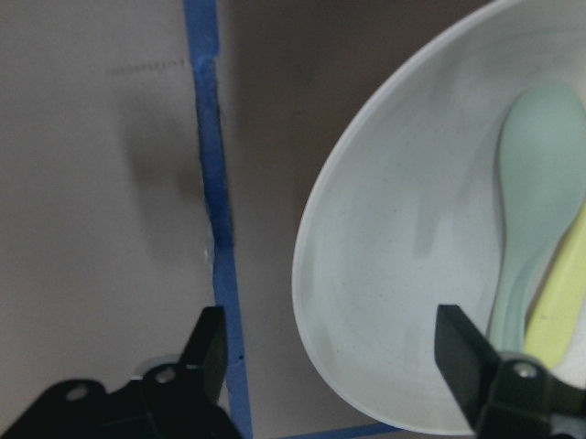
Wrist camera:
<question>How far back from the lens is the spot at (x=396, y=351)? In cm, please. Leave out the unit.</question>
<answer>20.1</answer>
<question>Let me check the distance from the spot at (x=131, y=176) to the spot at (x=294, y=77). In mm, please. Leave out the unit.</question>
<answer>68</answer>
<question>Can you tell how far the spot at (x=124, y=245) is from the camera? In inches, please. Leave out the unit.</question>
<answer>6.5</answer>
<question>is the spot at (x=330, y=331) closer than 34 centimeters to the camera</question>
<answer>Yes.</answer>
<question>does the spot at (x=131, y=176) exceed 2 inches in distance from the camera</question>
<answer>Yes.</answer>
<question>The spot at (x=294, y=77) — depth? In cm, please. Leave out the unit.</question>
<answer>14.7</answer>
